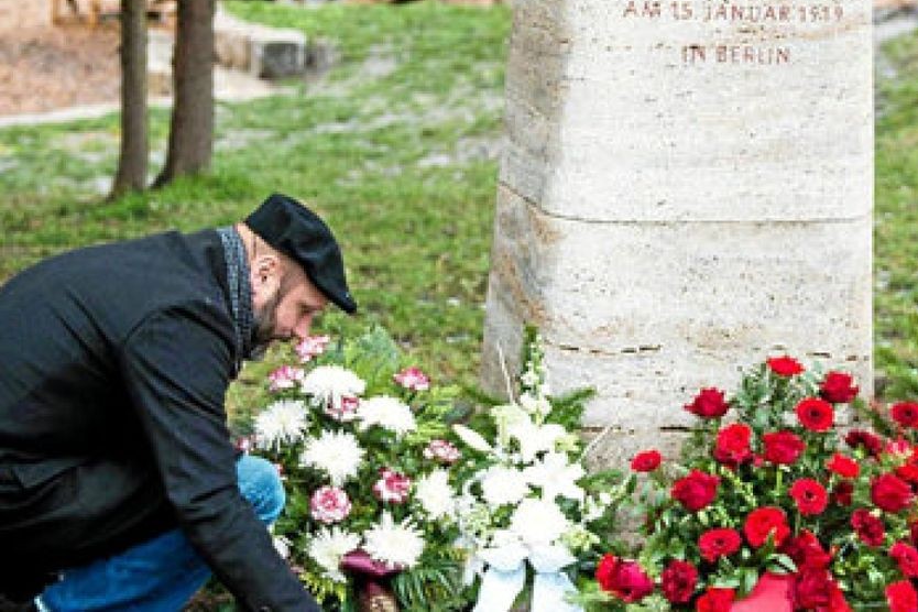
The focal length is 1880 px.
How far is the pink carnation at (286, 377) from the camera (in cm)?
459.8
